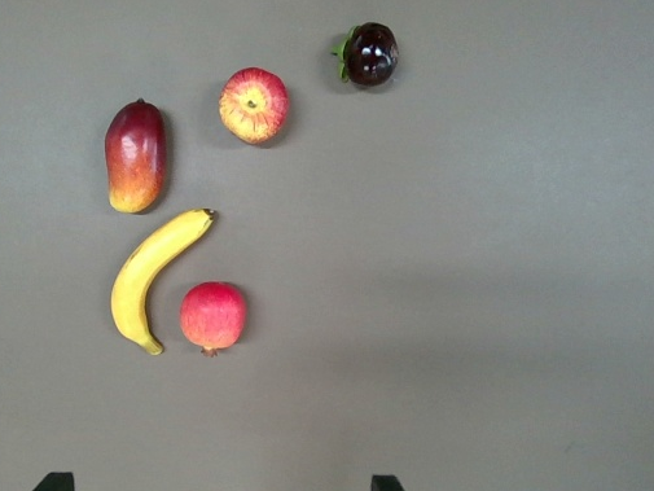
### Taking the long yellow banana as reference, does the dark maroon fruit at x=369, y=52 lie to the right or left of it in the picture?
right

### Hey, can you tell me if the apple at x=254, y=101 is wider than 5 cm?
yes

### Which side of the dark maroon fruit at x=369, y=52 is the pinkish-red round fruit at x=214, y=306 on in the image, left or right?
left

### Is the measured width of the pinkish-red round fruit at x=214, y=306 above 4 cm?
yes

